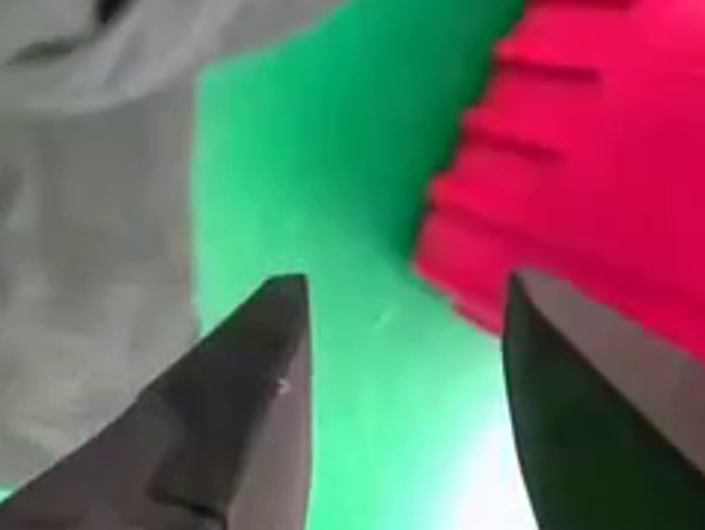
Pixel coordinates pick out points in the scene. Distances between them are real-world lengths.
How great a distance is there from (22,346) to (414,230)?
7.00 inches

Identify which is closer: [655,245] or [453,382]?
[655,245]

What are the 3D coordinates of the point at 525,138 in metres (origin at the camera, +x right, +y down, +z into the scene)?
(0.066, -0.049, 0.374)

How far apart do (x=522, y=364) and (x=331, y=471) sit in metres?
0.338

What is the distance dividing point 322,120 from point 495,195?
0.242 feet

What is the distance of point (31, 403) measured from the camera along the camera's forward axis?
0.313 metres

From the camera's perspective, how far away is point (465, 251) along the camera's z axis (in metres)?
0.387

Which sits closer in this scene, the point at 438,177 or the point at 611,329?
the point at 611,329

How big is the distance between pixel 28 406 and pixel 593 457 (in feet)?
0.860

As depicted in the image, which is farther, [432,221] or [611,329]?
[432,221]

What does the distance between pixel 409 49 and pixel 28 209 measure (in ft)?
0.555

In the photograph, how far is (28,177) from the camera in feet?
0.960

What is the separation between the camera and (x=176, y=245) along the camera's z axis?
335 millimetres

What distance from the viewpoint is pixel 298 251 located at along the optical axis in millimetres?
385

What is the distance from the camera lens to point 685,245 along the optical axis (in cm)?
31.1

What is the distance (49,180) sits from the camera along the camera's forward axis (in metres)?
0.297

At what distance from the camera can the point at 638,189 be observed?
0.331 meters

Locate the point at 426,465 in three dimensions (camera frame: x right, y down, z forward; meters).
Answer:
(0.034, 0.093, 0.463)

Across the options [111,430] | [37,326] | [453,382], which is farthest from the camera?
[453,382]

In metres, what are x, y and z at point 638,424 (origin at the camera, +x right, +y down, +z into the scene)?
(0.021, 0.012, 0.075)

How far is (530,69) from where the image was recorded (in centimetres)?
38.8

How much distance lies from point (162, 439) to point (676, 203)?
0.276m

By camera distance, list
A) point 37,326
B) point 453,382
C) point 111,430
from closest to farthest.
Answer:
point 111,430 → point 37,326 → point 453,382
